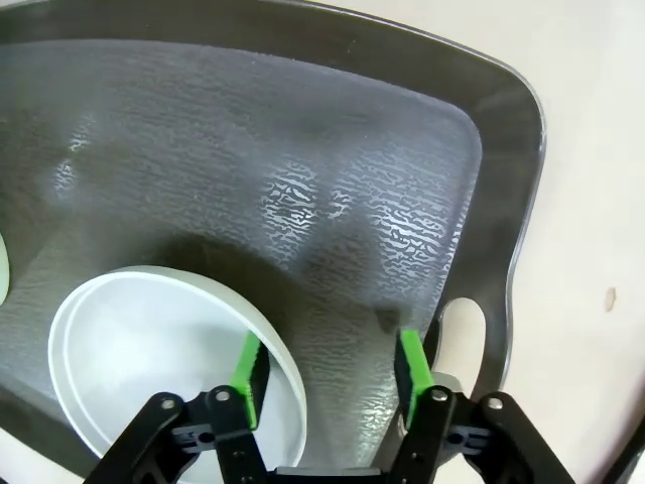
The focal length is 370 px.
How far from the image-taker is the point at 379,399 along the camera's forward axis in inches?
7.17

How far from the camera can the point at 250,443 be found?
8.5 cm

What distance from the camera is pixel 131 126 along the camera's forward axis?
0.156 metres

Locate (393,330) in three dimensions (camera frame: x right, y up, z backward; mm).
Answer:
(32, -39, -174)

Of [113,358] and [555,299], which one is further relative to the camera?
[555,299]

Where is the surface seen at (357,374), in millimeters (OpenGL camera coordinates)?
(15, -63, -179)

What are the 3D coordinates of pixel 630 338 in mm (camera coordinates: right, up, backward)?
(204, -59, -181)

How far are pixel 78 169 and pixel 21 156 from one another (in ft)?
0.168

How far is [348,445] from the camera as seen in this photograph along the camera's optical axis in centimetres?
18.9

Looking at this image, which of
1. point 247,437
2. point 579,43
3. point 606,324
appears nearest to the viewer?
point 247,437

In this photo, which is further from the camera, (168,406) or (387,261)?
(387,261)

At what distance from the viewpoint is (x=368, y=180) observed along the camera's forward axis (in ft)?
0.525

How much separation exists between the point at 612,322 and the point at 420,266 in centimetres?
14.2

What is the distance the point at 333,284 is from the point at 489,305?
0.236ft

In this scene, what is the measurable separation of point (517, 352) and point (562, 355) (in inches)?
1.38

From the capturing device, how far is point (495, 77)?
128mm

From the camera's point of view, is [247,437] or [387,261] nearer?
[247,437]

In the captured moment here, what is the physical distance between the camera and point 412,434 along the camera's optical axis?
0.288ft

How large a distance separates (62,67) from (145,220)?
107 mm

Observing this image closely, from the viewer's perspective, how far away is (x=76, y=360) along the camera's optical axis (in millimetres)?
134

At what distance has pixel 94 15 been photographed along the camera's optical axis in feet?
0.428

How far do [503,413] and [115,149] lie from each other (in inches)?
7.79

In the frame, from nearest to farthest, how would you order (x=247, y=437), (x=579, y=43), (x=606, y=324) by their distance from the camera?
1. (x=247, y=437)
2. (x=579, y=43)
3. (x=606, y=324)
